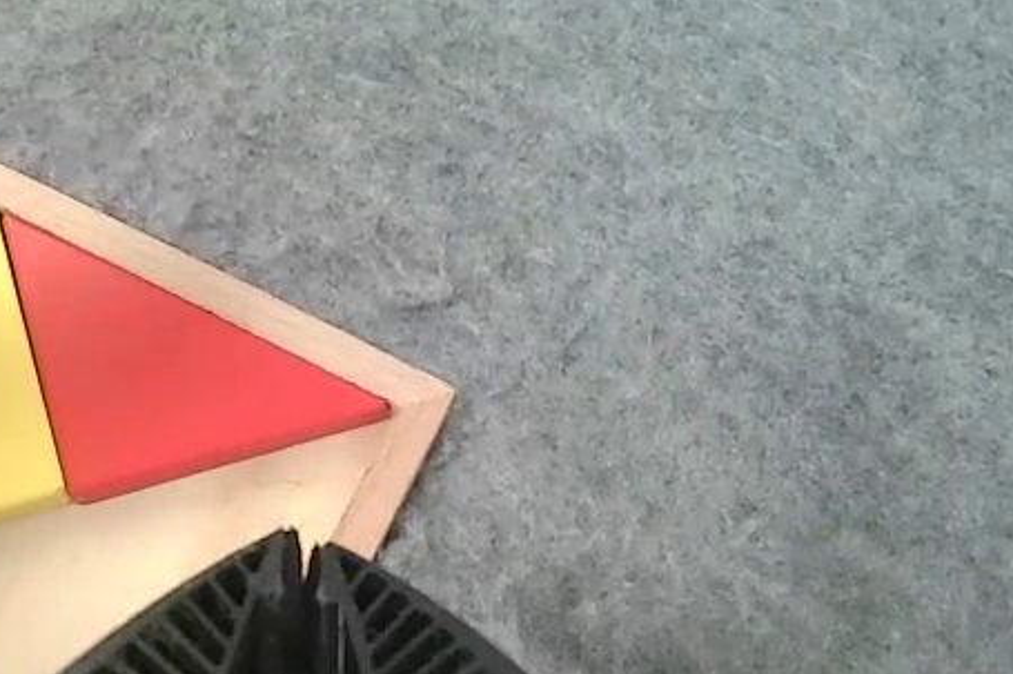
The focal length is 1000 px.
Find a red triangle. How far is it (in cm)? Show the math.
Position in the image: (159, 390)
Edges: (104, 496), (198, 307)
Span in the image = √((198 − 104)² + (496 − 307)²) = 211 px
True span ≈ 4.6 cm
Distance from the camera = focal length × true span ÷ span in the image = 1000 × 4.6 ÷ 211 = 21.8 cm
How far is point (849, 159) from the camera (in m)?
0.264
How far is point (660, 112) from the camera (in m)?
0.264
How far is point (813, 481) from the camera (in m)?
0.230
